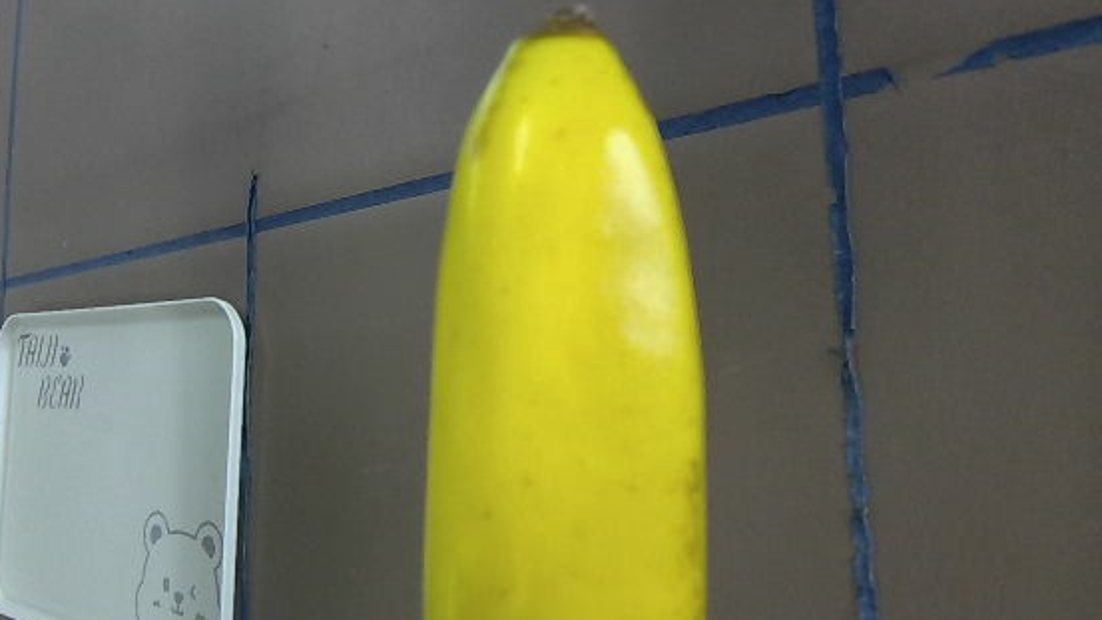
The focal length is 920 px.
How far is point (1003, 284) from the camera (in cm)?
33.9
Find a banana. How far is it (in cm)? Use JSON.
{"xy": [564, 515], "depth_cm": 10.4}
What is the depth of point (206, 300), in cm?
65.3
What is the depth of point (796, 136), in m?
0.396
